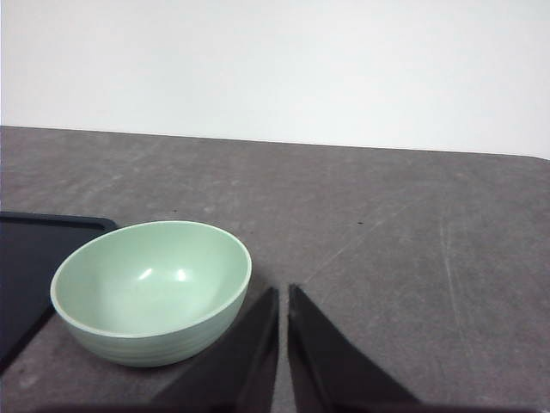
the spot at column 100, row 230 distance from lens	42 cm
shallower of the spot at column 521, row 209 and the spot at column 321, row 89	the spot at column 521, row 209
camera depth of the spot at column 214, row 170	59 cm
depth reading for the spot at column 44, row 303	32 cm
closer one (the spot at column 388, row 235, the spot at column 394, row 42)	the spot at column 388, row 235
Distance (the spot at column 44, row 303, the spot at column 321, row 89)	53 cm
